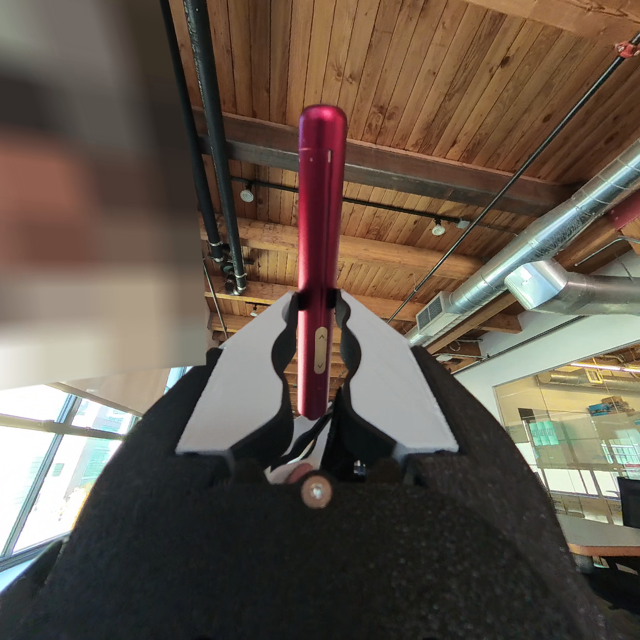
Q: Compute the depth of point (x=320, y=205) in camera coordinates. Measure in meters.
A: 0.11 meters.
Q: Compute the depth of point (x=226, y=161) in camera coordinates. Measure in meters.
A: 2.03 meters.
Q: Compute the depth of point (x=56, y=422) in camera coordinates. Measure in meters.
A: 2.11 meters.
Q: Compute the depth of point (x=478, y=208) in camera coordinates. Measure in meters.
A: 2.82 meters.
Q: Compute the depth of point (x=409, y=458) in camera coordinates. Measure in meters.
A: 0.06 meters.
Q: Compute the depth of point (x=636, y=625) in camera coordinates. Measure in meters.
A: 2.01 meters.
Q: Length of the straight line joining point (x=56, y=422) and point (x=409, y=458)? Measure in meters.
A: 3.03 meters.
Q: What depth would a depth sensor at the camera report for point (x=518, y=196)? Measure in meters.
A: 2.31 meters.
